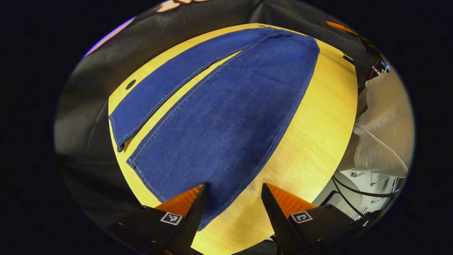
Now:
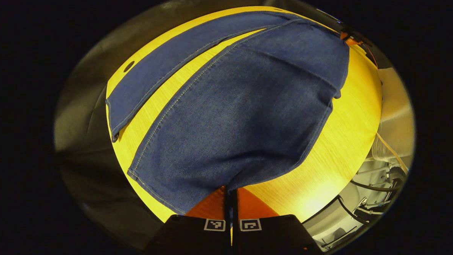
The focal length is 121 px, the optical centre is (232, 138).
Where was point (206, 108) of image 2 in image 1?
[203, 118]
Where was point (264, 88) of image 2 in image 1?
[246, 100]
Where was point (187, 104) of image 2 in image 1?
[187, 116]
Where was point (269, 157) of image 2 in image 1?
[255, 151]
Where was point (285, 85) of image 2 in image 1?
[262, 96]
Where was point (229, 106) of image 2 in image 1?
[220, 115]
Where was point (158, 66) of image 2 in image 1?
[161, 86]
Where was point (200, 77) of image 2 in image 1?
[197, 95]
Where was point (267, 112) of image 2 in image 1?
[250, 118]
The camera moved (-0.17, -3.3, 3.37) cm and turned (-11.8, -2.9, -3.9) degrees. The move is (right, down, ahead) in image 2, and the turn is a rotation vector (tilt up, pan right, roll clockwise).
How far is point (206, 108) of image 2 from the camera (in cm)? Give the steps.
Same point in image 1: (203, 118)
Lens distortion: too large to triangulate
Depth ~ 13.5 cm
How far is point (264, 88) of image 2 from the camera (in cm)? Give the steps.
Same point in image 1: (246, 100)
Lens distortion: too large to triangulate
Depth ~ 12.8 cm
